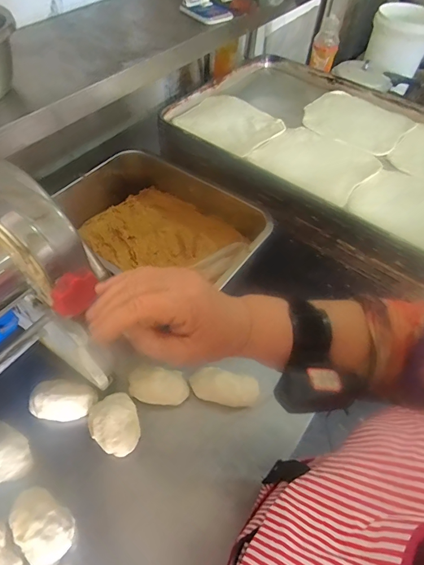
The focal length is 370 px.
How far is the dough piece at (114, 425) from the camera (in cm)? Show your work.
Opposite edges: (117, 392), (117, 457)
Actual span ≈ 9.4 cm
Span in pixels = 457 - 392 = 65 px
Depth = focal length * actual span / span in pixels = 370 * 9.4 / 65 = 53.5 cm
